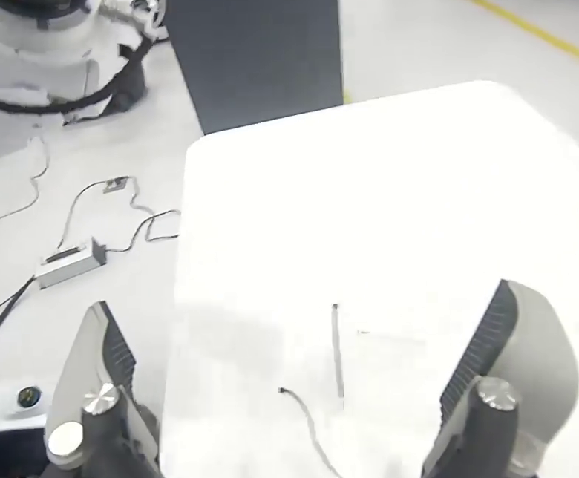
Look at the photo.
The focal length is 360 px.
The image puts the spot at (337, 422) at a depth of 11.6in.
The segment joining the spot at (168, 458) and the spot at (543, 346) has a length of 12.4in.
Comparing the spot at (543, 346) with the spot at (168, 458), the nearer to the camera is the spot at (543, 346).
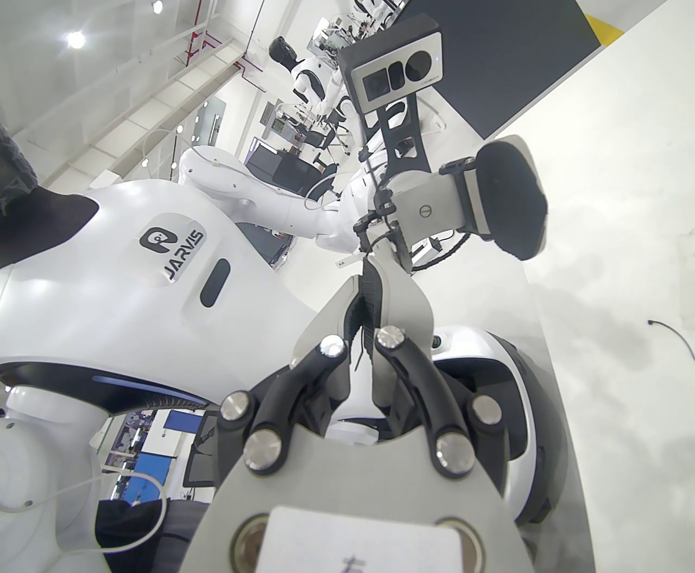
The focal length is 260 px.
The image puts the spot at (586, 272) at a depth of 13.9in.
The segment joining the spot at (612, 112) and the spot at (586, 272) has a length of 11.8in.
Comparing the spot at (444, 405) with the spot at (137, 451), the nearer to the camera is the spot at (444, 405).
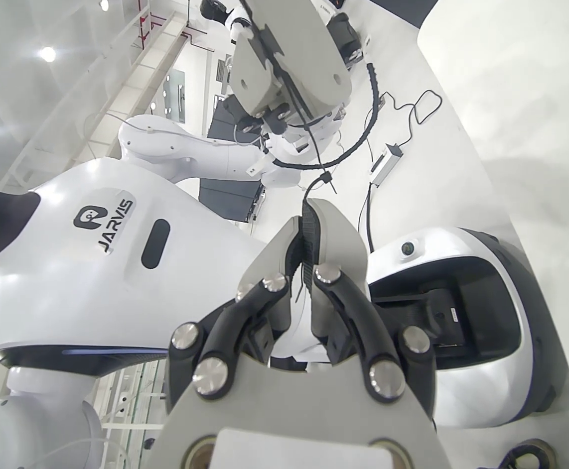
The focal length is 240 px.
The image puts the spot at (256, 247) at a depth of 17.8in.
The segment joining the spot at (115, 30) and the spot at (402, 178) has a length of 256.2in.
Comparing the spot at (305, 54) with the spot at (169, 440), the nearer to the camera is the spot at (169, 440).
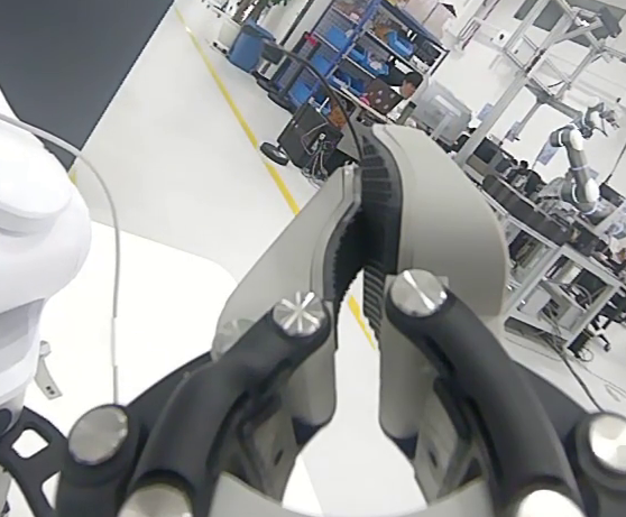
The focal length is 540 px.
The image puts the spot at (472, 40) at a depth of 255.2in.
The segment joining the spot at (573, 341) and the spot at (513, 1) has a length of 166.8in.
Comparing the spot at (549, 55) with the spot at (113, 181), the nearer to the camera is the spot at (113, 181).
